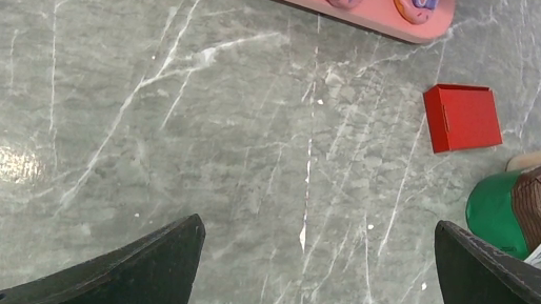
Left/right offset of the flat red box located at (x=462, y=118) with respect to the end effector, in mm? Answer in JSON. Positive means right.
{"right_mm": 171}
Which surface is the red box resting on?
The red box is on a grey surface with white marble-like veins.
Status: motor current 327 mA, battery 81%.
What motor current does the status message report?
The motor current is 327 mA.
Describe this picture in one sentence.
A grey marble-patterned surface is seen from above between two dark gripper fingers, with a small red box, a green and dark ridged object at the right edge, and part of a pink tray at the top.
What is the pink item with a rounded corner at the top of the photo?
Part of a pink tray or board
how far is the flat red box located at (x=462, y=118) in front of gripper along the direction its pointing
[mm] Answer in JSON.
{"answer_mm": 324}
